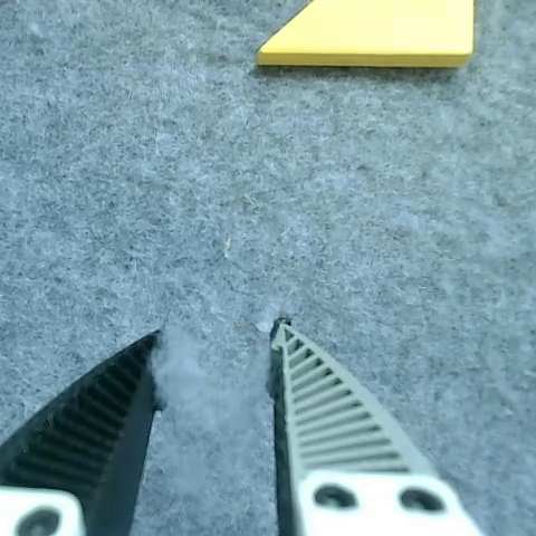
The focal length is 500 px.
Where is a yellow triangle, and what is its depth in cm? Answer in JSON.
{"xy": [375, 34], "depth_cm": 16.4}
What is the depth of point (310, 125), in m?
0.171
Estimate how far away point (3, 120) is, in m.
0.184
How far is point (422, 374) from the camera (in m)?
0.159
